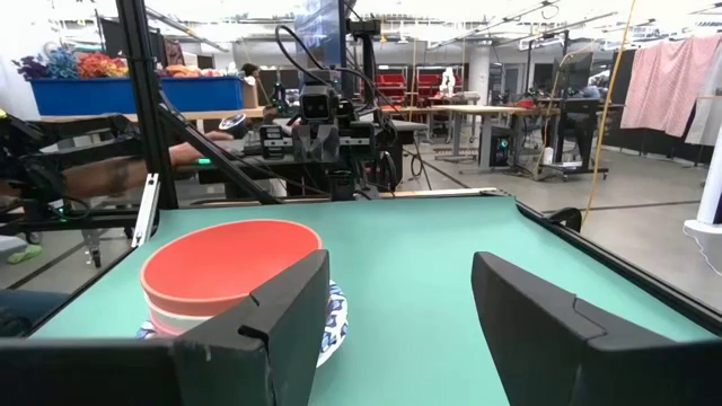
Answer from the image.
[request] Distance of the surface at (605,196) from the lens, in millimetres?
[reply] The surface at (605,196) sits about 4067 mm away.
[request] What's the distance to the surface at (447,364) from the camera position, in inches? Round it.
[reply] Around 13 in.
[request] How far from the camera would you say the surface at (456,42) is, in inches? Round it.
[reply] It's about 224 in away.
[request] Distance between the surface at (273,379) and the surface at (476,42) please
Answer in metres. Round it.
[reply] roughly 6.43 m
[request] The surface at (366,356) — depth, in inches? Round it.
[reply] Depth: 13 in.
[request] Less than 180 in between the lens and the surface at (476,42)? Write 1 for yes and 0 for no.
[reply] 0
